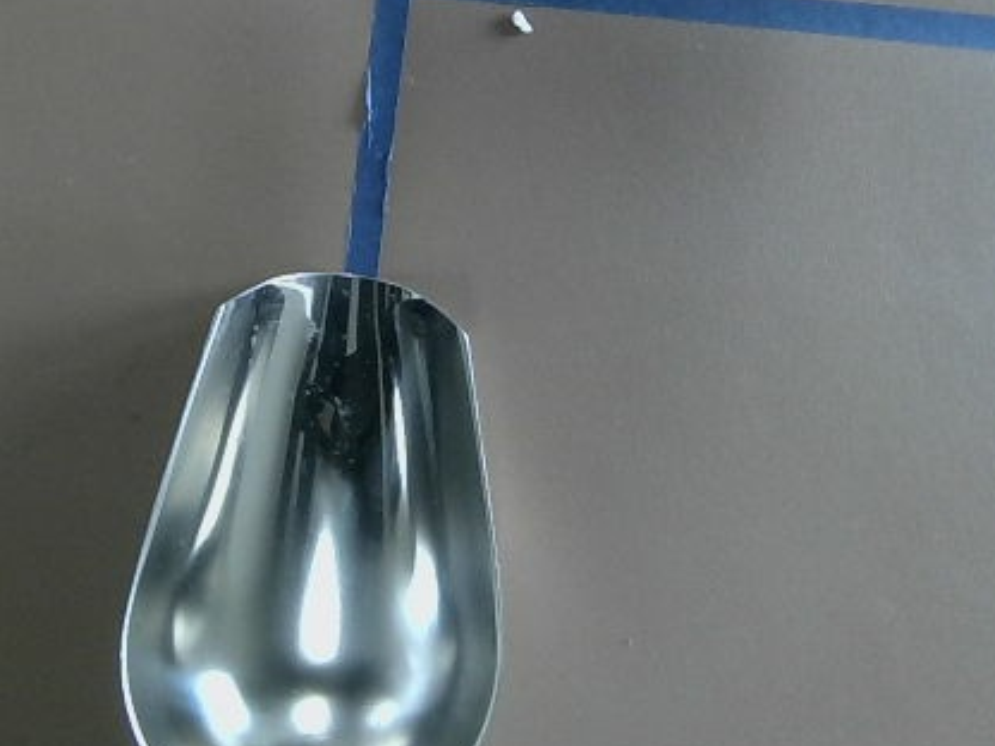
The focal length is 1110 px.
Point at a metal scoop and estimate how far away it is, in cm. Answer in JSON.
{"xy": [312, 651], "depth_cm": 29.5}
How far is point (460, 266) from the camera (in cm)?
32.3
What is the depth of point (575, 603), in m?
0.319
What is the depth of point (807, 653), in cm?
31.6
